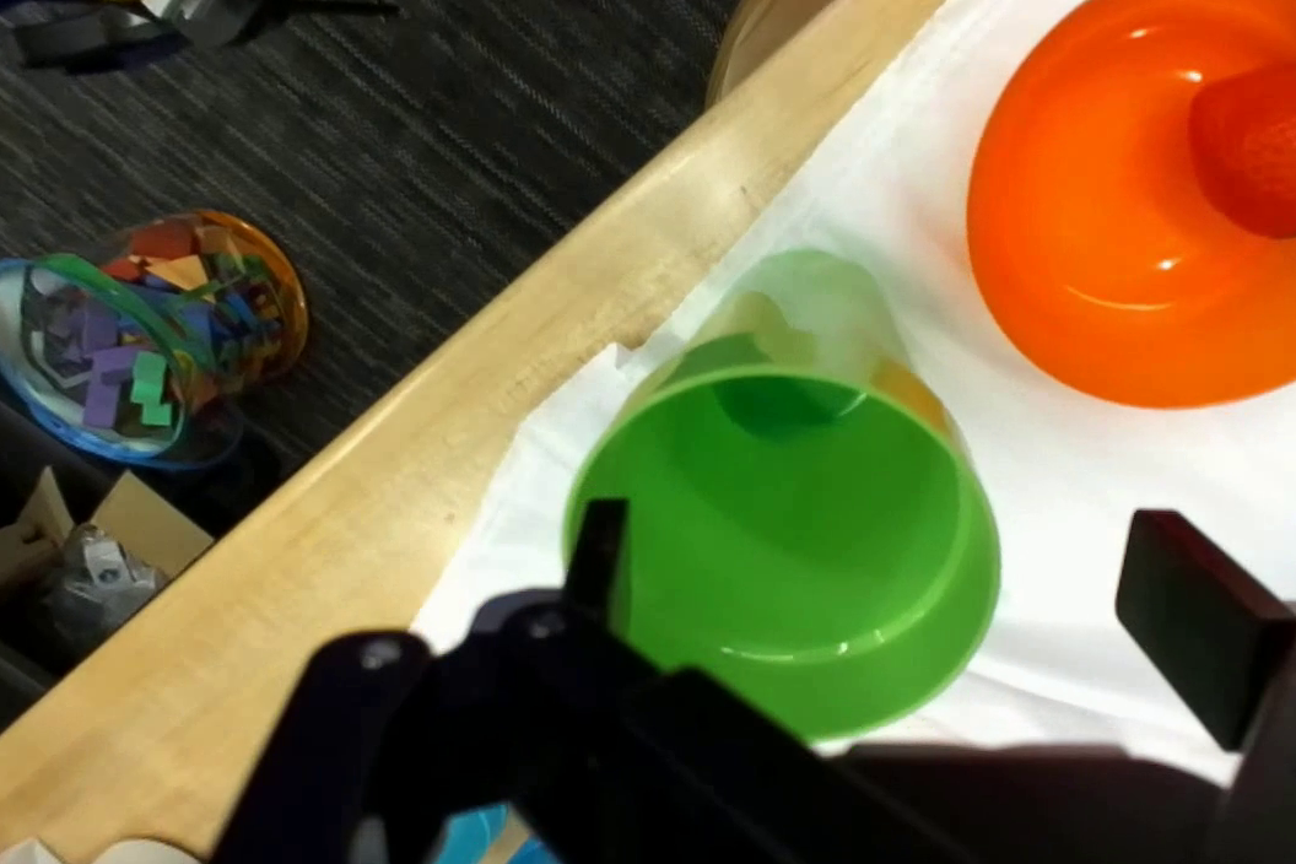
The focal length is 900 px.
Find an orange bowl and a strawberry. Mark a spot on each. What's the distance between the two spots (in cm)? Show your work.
Orange bowl: at (1175, 311), depth ≈ 27.3 cm
Strawberry: at (1284, 120), depth ≈ 22.8 cm
Difference in the image plane ≈ 4.2 cm
Depth difference = 27.3 − 22.8 = 4.5 cm
Total distance = √(difference in the image plane² + depth difference²) = √(4.2² + 4.5²) = 6.2 cm
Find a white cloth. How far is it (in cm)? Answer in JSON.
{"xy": [1289, 470], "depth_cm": 30.5}
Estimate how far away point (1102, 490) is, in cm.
31.7
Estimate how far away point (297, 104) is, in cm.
121.6
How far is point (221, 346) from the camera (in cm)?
122.1
